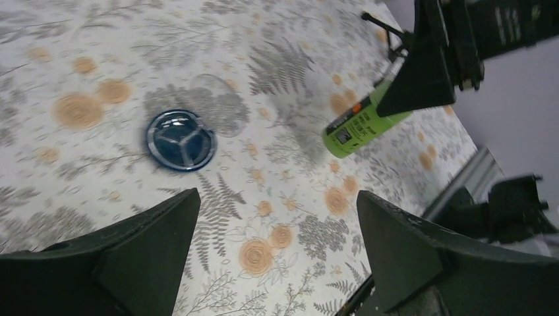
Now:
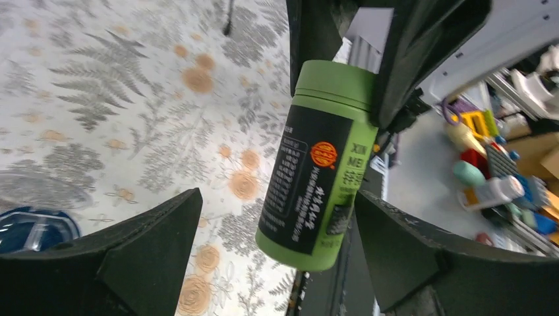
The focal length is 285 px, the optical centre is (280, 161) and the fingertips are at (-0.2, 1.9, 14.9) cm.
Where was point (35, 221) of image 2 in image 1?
[195, 128]
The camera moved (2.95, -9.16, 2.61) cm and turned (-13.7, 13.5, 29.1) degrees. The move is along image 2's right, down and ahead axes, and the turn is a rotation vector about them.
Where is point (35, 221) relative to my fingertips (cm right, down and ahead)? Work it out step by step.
Match in image 1: (195, 128)
Lens distortion: small
With the camera's turn undone = (195, 128) rotated by (13.7, -13.5, -29.1) degrees = (87, 123)
Disparity in y = 123 - 221 = -98 px
Pixels from centre = 123 - 161 = -38 px
Depth = (focal length * move down - pixels from centre * move ahead) / disparity = (285 * (-9.16) - (-38) * 2.61) / (-98) = (-2610.6 - (-99.18)) / (-98) = -2511.42 / (-98) = 25.6 cm
Right of the camera: about -22.4 cm
Down from the camera: about 5.5 cm
Offset = (right, down, depth) - fingertips = (-22.4, 5.5, 25.6) - (-0.2, 1.9, 14.9) = (-22.2, 3.6, 10.7) cm
Between the fingers? no
